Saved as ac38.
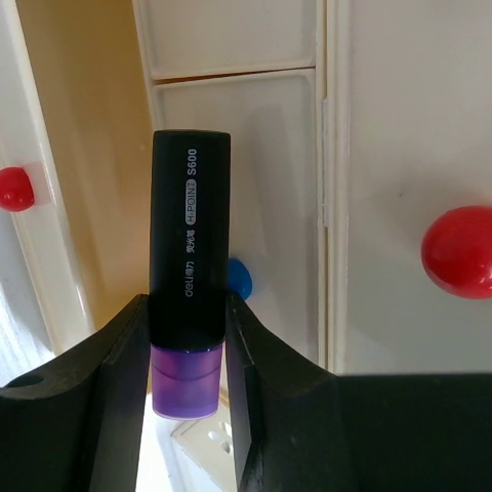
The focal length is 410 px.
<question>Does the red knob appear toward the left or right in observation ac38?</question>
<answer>right</answer>
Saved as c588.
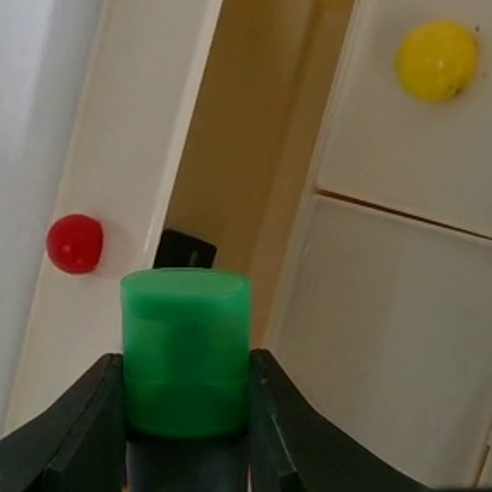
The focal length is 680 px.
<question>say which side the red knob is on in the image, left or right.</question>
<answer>left</answer>
